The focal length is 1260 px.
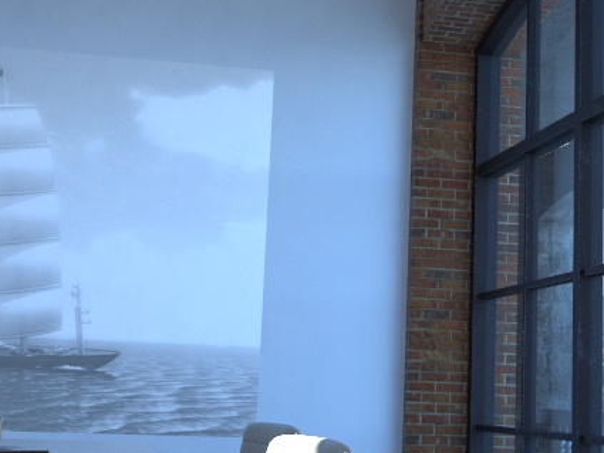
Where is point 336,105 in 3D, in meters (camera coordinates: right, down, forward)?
(0.23, -0.80, 8.29)

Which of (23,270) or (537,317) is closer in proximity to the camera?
(537,317)

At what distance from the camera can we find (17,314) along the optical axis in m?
7.79

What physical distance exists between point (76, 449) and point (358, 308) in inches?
149

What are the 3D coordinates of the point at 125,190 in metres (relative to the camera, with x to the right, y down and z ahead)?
(-1.10, -0.23, 7.99)

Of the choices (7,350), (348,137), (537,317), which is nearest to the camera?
(537,317)

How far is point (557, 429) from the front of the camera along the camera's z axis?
6710 mm

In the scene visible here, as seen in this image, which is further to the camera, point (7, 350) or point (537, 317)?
point (7, 350)

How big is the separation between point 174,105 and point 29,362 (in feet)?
6.01

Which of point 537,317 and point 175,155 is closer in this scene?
point 537,317

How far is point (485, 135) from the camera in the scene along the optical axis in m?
8.23

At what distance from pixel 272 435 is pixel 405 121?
4131mm

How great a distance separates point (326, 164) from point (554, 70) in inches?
70.3

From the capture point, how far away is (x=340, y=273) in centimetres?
815

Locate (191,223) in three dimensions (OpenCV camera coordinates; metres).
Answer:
(-0.70, -0.02, 8.03)

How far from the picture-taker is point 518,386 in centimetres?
739

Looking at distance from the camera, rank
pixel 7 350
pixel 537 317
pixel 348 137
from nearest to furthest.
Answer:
pixel 537 317, pixel 7 350, pixel 348 137

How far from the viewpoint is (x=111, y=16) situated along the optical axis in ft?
26.6

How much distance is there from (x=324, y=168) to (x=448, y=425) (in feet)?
6.02

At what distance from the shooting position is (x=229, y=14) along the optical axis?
8238 millimetres

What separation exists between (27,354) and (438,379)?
2.56 m

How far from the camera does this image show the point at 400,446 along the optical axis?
808 centimetres

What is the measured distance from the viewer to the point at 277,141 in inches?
322
